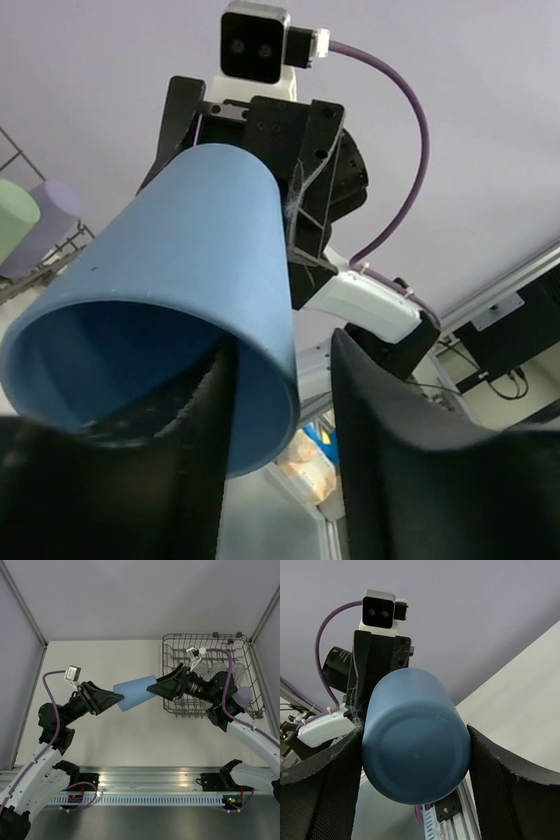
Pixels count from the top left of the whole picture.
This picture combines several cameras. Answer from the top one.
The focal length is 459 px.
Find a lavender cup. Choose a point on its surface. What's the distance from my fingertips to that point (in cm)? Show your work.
Where the fingertips would meet: at (278, 339), depth ≈ 14.9 cm
Lavender cup: at (50, 216), depth ≈ 57.1 cm
Forward = object depth − fingertip depth = 57.1 − 14.9 = 42.2 cm
Right of the fingertips ≈ -29.2 cm
Down from the fingertips ≈ -10.1 cm
Total distance = √(forward² + right² + down²) = √(42.2² + (-29.2)² + (-10.1)²) = 52.3 cm
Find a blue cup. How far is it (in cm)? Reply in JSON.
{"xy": [185, 280], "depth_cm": 11.4}
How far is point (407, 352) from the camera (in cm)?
56.9
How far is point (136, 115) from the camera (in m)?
0.762
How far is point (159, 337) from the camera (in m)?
0.181
